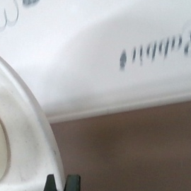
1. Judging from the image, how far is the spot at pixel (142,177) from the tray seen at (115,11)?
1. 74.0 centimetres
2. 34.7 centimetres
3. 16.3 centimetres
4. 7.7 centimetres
3.
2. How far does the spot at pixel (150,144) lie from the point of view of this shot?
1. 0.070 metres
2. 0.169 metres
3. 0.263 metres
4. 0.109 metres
3.
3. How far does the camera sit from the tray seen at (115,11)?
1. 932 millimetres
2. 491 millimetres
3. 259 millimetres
3.
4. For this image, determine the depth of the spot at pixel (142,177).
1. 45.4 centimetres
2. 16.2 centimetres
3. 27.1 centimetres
3.
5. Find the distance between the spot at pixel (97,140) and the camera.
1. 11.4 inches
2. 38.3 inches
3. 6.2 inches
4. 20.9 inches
1.
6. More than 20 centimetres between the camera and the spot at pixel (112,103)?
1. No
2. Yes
2.
